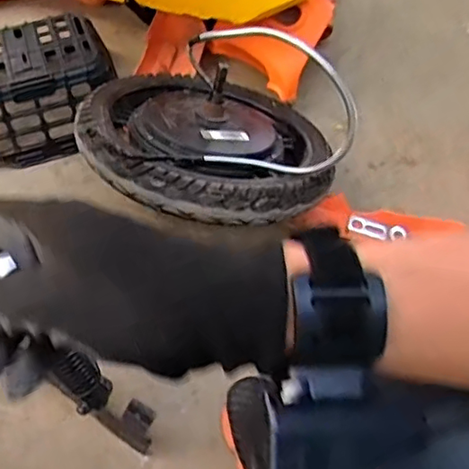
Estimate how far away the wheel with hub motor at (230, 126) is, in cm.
85.9
